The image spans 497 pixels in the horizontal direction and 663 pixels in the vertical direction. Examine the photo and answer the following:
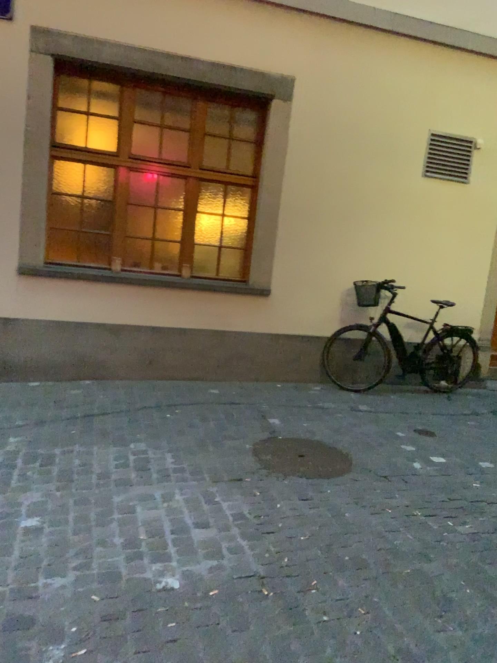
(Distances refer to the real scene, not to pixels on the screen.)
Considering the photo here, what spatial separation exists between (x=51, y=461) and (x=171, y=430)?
970mm

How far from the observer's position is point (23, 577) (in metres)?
2.27

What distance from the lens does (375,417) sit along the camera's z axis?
4957 millimetres

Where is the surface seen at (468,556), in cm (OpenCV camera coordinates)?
(107, 112, 267)

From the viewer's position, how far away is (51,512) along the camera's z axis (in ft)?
9.30

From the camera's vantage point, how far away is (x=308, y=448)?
4.07m

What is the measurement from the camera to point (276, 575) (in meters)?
2.40

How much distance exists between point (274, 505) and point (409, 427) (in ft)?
6.77

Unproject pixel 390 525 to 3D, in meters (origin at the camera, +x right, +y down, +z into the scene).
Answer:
(0.76, 1.07, 2.94)

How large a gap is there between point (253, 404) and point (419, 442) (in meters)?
1.45

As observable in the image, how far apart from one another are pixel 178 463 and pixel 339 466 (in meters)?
1.09

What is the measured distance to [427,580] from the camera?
2.43m

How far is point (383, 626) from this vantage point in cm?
210

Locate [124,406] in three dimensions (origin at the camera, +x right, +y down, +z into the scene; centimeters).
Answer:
(-103, 69, 460)

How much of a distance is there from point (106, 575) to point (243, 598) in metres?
0.59

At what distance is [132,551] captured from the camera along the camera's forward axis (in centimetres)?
252

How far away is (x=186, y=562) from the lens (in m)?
2.46
